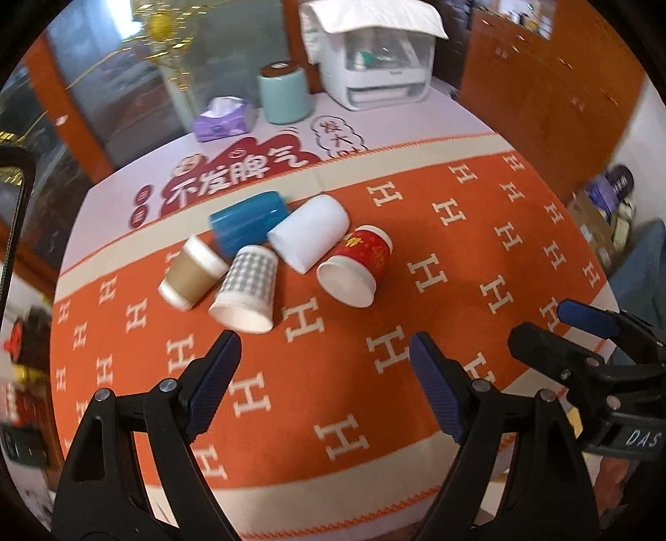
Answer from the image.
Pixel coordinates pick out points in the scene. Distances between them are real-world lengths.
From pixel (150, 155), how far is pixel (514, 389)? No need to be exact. roughly 37 inches
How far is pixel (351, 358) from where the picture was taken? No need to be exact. roughly 11 inches
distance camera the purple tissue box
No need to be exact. roughly 19 inches
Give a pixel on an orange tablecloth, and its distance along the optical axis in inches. (478, 250), 13 inches
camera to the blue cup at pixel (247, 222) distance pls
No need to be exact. roughly 13 inches
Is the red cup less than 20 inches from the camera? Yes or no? yes
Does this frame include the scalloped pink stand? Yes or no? no
